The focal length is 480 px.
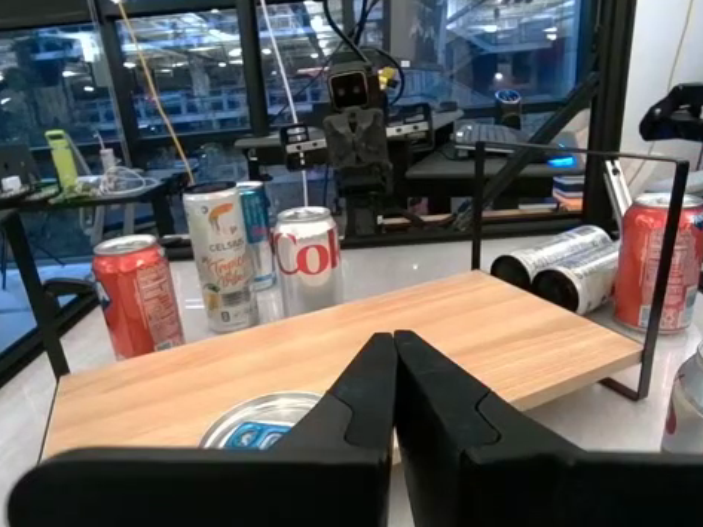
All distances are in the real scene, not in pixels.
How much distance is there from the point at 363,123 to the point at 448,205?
0.532 metres

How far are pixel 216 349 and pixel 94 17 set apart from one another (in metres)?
3.477

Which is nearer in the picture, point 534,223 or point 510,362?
point 510,362

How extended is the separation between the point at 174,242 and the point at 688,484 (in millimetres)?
871

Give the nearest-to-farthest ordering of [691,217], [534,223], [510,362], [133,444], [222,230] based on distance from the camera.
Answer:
[133,444], [510,362], [691,217], [222,230], [534,223]

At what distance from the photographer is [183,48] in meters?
3.159

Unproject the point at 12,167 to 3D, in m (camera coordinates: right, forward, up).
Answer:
(-1.721, 2.395, 0.490)

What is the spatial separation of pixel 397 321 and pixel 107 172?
227.5 cm

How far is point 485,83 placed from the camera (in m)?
3.393

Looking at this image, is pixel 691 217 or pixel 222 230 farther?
pixel 222 230

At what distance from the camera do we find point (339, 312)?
0.449 meters

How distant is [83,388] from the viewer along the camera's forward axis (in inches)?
13.94

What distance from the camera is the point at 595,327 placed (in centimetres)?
38.6

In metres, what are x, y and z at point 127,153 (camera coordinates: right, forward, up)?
(-1.563, 3.314, 0.765)

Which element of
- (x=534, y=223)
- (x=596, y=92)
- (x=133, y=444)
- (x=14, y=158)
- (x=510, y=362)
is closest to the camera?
(x=133, y=444)

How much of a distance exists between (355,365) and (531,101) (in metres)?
3.769

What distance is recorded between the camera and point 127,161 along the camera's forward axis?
3337 millimetres

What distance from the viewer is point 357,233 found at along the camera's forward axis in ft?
2.520

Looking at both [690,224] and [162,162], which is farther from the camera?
[162,162]

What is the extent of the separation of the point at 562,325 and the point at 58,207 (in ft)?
6.740

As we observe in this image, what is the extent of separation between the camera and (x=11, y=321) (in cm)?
271.0

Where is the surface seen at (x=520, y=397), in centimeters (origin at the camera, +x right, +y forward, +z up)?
(10.8, 30.8, -8.6)

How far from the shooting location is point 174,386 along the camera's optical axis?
1.139 ft
